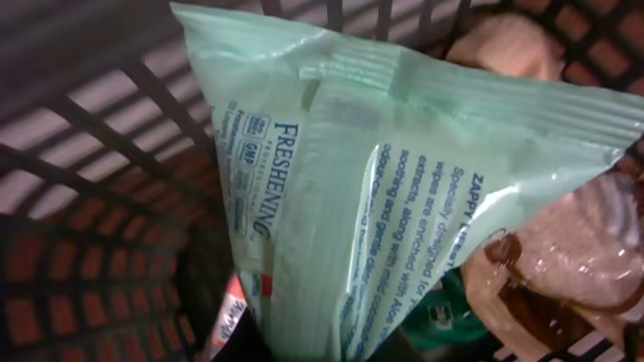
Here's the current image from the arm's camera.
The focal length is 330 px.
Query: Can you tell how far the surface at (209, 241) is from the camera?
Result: ~12.8 in
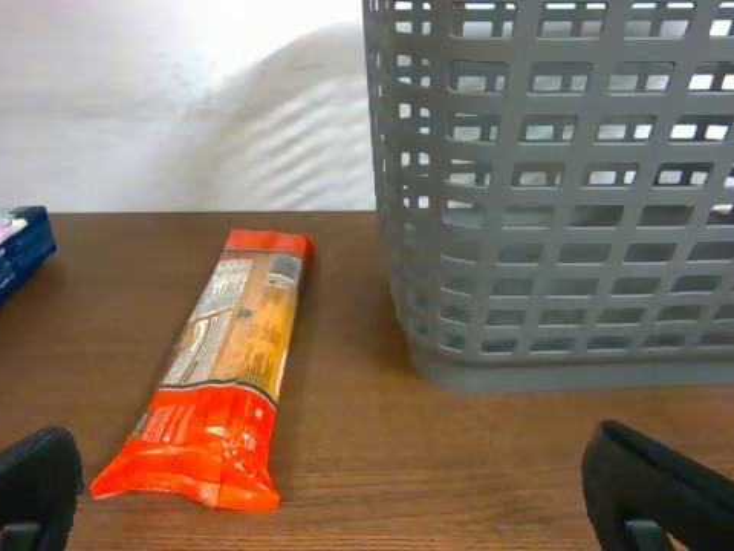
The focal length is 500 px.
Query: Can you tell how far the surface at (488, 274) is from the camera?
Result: ~10.7 in
